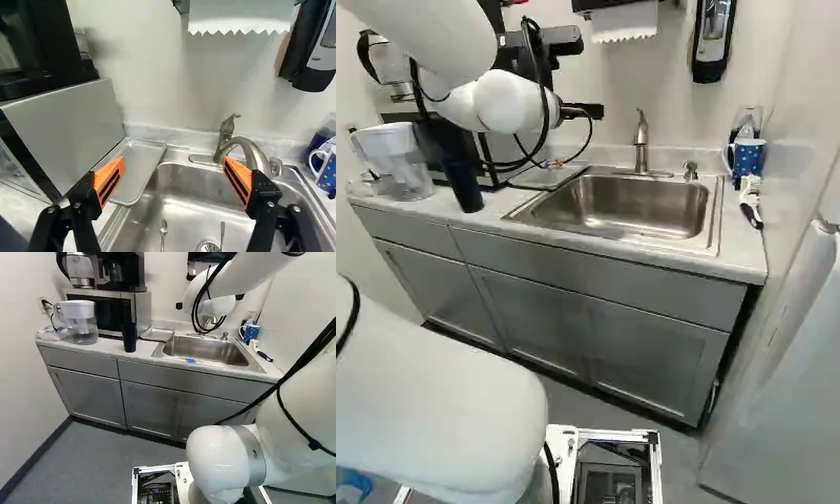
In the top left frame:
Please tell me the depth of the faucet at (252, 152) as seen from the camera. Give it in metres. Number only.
0.293
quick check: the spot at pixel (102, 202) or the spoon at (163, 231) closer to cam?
spot at pixel (102, 202)
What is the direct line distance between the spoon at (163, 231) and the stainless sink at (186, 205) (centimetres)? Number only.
13.9
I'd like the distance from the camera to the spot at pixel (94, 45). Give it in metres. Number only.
0.526
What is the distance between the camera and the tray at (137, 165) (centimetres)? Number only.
53.5
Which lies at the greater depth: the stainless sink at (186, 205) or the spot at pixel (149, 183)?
stainless sink at (186, 205)
